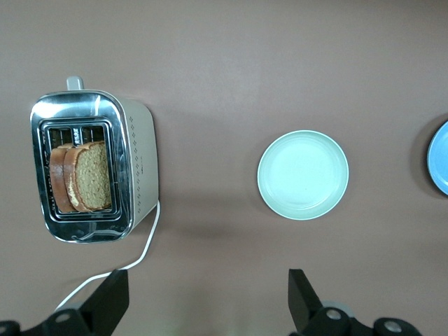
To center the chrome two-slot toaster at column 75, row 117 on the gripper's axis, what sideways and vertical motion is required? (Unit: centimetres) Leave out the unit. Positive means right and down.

[-22.3, -12.3]

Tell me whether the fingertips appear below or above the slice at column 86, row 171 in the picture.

below

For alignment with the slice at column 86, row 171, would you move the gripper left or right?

left

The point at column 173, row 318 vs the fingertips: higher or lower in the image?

lower

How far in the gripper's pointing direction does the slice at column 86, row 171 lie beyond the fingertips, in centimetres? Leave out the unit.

24.7

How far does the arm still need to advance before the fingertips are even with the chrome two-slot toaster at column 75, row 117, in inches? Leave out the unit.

10.4

